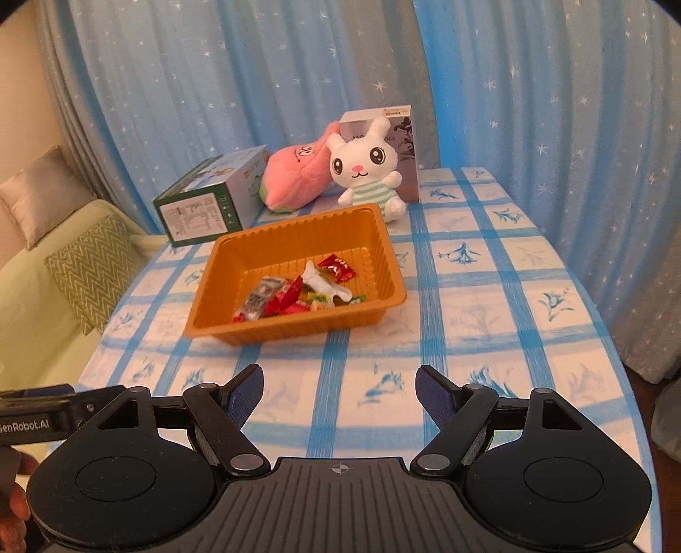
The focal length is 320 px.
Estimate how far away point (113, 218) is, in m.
1.118
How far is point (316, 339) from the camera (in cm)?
39.9
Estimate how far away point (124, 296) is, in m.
0.562
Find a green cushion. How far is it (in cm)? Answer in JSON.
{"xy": [93, 269], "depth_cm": 98.7}
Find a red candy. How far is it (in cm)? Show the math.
Location: (332, 263)
Endpoints: (325, 258), (349, 279)
Span in the image = √((349 - 325)² + (279 - 258)²) = 32 px
True span ≈ 4.8 cm
Distance from the camera = focal length × true span / span in the image = 320 × 4.8 / 32 = 48.0 cm
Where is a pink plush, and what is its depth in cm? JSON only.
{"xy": [296, 175], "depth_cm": 60.3}
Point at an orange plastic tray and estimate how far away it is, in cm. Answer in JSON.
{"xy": [351, 233], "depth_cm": 49.6}
